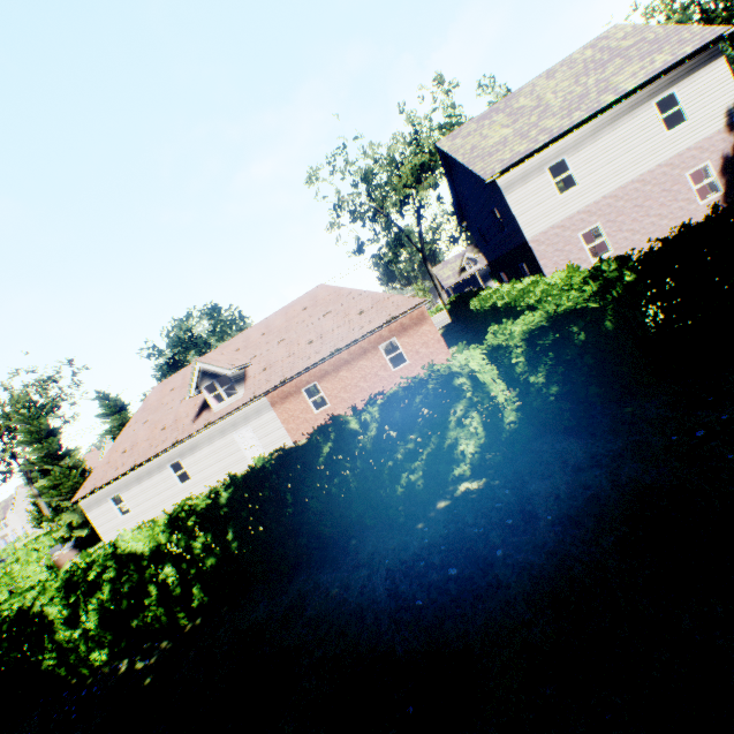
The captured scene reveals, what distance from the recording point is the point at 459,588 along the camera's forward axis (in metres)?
4.78

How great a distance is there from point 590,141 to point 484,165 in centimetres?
465

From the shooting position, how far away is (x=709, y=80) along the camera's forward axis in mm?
16009

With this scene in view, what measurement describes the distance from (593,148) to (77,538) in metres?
39.5

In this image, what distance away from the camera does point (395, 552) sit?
20.5 feet

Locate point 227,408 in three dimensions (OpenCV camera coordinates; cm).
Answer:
(-815, 242, 2152)

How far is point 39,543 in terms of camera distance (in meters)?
37.6

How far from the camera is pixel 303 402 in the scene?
20.8 metres

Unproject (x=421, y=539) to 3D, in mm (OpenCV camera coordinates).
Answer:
(906, 2897, 6186)

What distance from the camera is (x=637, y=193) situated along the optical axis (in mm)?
17042

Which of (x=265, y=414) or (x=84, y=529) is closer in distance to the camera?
(x=265, y=414)

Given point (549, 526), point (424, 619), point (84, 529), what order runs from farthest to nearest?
point (84, 529) → point (549, 526) → point (424, 619)

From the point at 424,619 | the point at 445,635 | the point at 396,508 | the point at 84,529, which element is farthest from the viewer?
the point at 84,529

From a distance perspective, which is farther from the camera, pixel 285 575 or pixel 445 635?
pixel 285 575

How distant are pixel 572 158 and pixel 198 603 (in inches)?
853

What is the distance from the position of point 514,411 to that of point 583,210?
15.1 m

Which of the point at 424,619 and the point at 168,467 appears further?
the point at 168,467

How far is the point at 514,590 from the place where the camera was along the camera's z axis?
4.30m

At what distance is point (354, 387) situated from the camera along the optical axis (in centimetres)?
2030

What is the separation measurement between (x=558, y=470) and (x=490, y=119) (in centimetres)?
2207

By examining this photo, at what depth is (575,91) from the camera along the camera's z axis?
18296 millimetres

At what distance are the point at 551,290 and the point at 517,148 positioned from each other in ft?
40.7

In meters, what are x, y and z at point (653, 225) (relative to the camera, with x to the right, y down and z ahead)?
(13.35, -6.59, 17.17)
